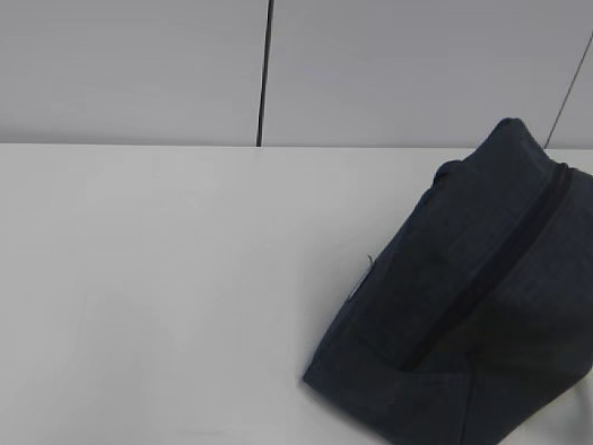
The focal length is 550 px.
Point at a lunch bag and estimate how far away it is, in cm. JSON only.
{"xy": [469, 319], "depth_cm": 34.2}
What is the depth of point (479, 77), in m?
0.746
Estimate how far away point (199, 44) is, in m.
0.697
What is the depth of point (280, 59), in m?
0.714
